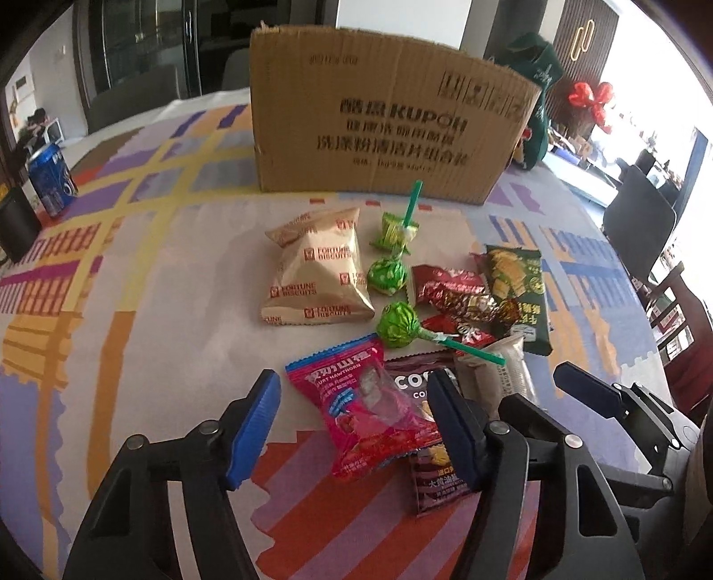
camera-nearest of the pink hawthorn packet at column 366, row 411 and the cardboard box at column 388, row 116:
pink hawthorn packet
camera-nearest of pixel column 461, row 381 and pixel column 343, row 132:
pixel column 461, row 381
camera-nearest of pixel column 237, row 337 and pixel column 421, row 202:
pixel column 237, row 337
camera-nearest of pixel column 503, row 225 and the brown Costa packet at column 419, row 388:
brown Costa packet at column 419, row 388
